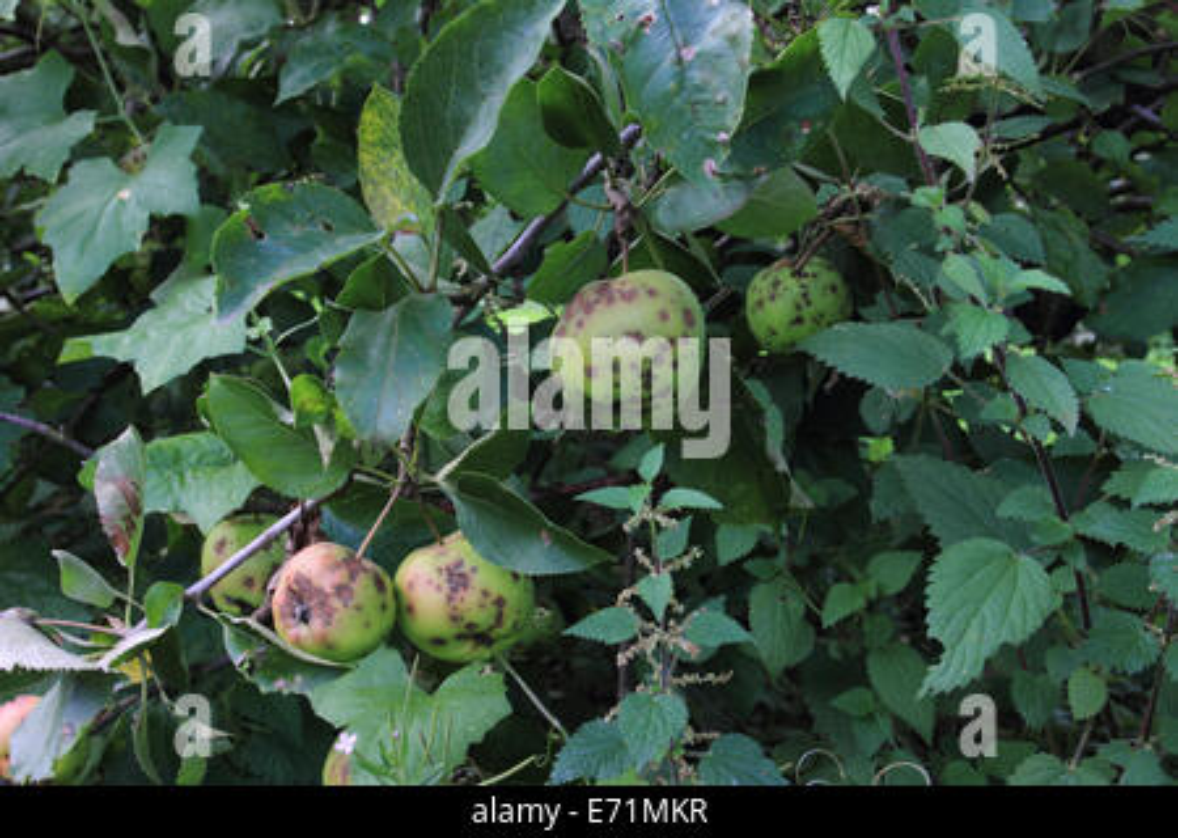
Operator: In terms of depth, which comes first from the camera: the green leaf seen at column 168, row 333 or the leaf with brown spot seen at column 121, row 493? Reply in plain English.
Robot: Between the green leaf seen at column 168, row 333 and the leaf with brown spot seen at column 121, row 493, the one more in the foreground is the leaf with brown spot.
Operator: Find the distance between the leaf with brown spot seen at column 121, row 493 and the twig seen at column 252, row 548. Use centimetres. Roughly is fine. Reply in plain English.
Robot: Measured in 3D, the distance from the leaf with brown spot seen at column 121, row 493 to the twig seen at column 252, row 548 is 6cm.
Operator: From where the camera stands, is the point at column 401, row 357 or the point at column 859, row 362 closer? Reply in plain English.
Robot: Of the point at column 859, row 362 and the point at column 401, row 357, the one nearer the lens is the point at column 401, row 357.
